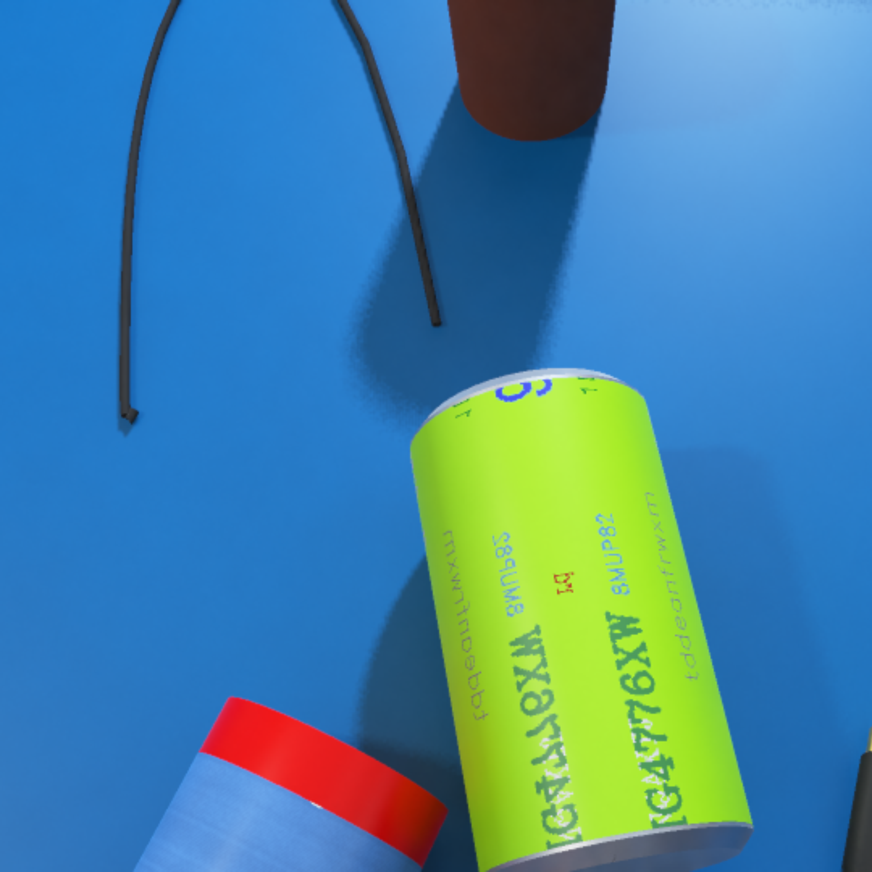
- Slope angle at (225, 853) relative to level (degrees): 11
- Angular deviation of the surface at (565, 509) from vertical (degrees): 84
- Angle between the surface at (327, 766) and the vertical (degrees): 78
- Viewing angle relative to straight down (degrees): 25
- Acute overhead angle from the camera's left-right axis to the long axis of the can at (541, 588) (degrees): 81
